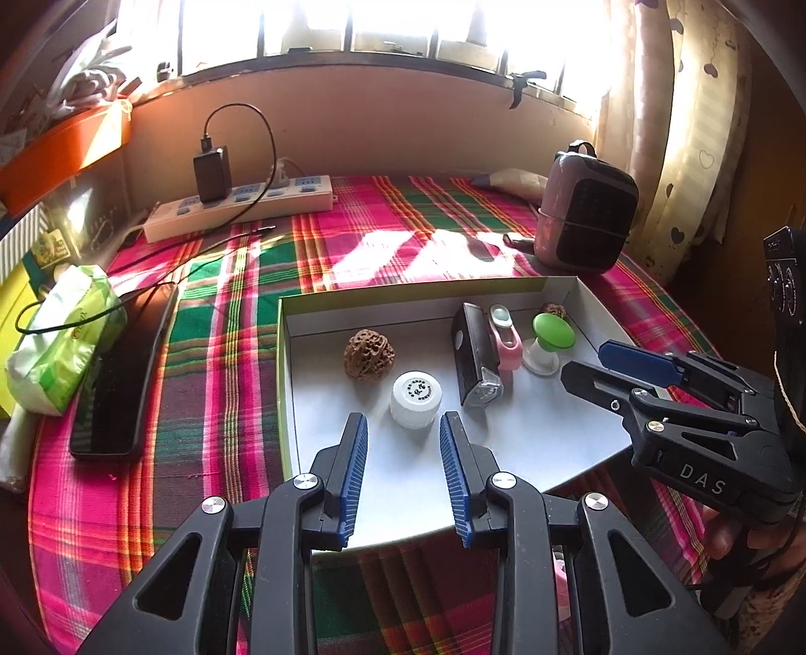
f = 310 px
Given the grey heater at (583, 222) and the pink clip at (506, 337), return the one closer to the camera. pink clip
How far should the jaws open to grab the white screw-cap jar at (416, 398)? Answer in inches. 1.0
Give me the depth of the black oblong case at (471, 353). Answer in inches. 7.0
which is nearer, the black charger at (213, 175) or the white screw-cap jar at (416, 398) white screw-cap jar
